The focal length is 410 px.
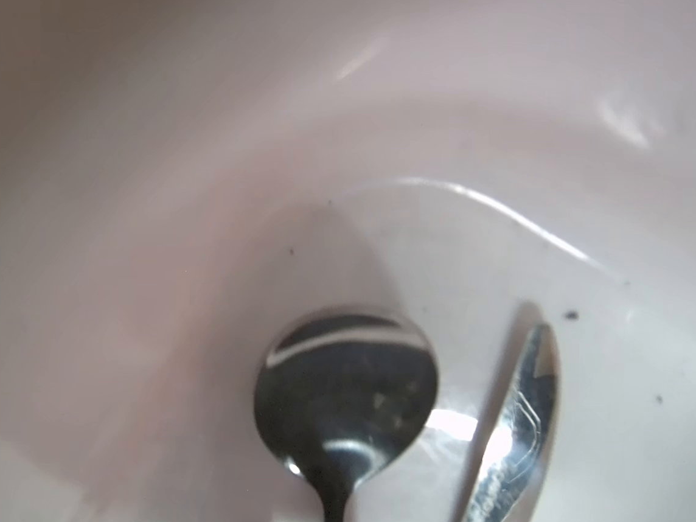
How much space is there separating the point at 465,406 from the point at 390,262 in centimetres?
3.4

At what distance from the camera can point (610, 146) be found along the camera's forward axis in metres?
0.071

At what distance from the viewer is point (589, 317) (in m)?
0.082

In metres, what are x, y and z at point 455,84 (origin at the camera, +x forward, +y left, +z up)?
(0.066, -0.016, 0.024)

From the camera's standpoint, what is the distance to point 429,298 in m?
0.078

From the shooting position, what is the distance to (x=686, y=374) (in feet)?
0.290

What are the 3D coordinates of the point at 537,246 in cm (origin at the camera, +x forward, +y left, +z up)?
(7.6, -3.3, 0.2)

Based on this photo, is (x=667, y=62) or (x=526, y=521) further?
(x=526, y=521)

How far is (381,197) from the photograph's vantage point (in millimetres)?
71

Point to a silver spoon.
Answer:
(346, 389)

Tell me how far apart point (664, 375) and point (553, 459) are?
2.7 cm

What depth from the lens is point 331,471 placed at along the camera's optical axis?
0.078 meters

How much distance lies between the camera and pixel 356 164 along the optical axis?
0.069 metres

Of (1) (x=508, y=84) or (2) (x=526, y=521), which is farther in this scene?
(2) (x=526, y=521)

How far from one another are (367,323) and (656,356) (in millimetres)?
60

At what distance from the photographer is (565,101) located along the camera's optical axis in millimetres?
68

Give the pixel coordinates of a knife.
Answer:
(505,459)

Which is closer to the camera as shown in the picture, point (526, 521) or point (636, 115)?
point (636, 115)

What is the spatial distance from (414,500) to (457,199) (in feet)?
0.208
